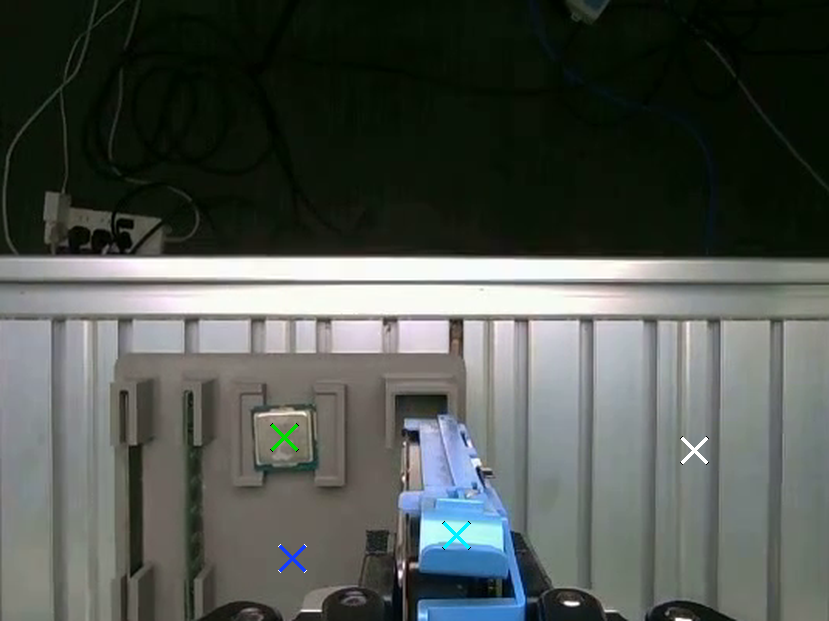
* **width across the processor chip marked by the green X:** 1.4 inches
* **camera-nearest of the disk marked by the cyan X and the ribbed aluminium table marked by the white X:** the disk
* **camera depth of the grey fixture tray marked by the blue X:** 14.3 inches
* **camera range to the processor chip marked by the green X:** 13.7 inches
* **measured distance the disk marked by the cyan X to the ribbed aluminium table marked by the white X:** 11.7 inches
